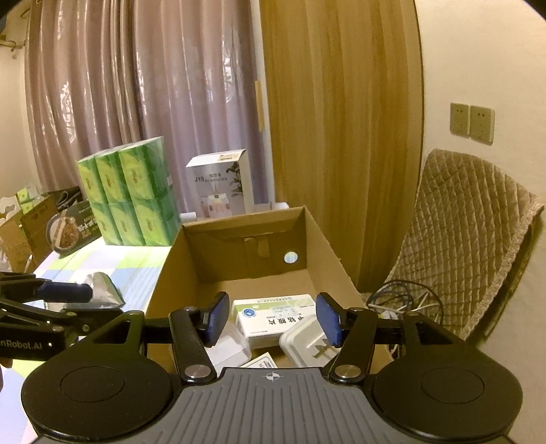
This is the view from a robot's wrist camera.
The distance separating the padded chair @ <467, 246> and the white humidifier box @ <221, 184> is roughly 599 millimeters.
The distance from the camera to the open cardboard box @ <163, 273> is 294 millimeters.
The distance between the lens and the silver foil pouch @ <105, 295> is 403 millimeters.
Measured in 3D, the distance from the spot at pixel <395, 253> to the white-green medicine box @ <276, 316> is 741 millimeters.
The 3D distance between the white plug adapter @ <303, 345> and the open cardboard box @ <163, 273> comes to 188 millimeters.
